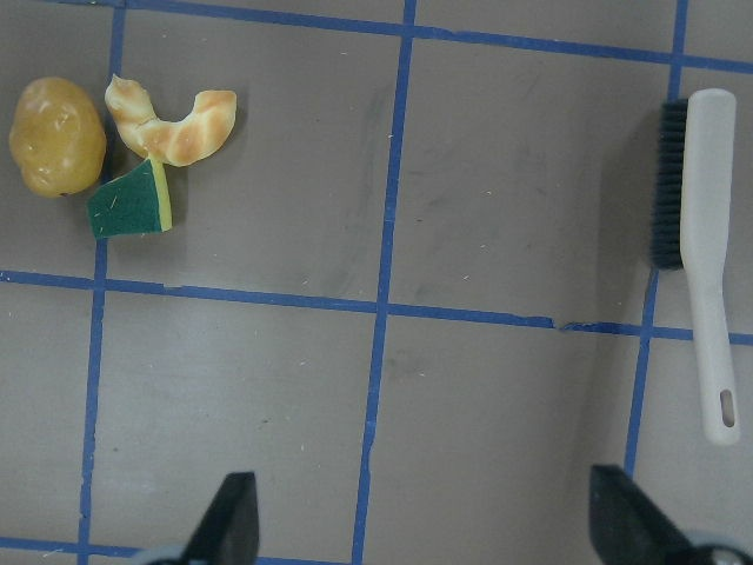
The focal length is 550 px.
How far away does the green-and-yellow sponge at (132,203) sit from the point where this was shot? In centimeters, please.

43.6 cm

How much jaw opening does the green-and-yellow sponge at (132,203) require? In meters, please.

0.063 m

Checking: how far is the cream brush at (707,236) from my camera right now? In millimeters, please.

434 mm

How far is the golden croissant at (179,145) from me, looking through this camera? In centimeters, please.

43.9 cm

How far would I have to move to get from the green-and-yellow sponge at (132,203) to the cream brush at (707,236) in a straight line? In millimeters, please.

460 mm

